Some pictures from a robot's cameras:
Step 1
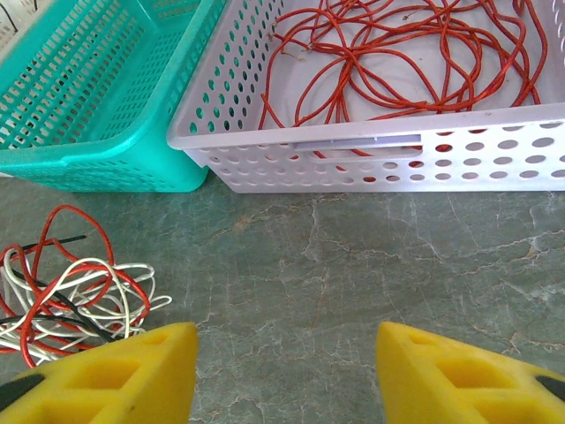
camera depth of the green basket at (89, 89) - 42 cm
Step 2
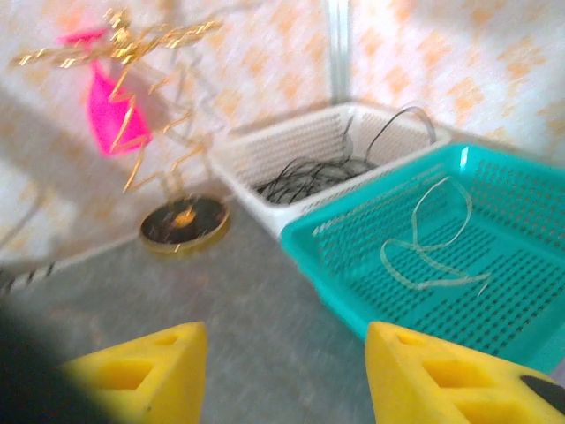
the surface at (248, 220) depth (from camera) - 60 cm
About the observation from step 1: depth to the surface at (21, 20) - 57 cm
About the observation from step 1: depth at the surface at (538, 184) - 20 cm
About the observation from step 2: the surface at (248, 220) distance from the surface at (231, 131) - 21 cm
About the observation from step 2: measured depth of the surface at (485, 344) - 36 cm
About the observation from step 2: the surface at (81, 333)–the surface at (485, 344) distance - 48 cm
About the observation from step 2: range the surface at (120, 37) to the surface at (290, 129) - 33 cm
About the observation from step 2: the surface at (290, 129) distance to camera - 68 cm
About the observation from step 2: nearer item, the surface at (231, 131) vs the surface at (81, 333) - the surface at (81, 333)
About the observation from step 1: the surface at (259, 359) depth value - 22 cm
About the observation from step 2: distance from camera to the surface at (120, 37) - 43 cm
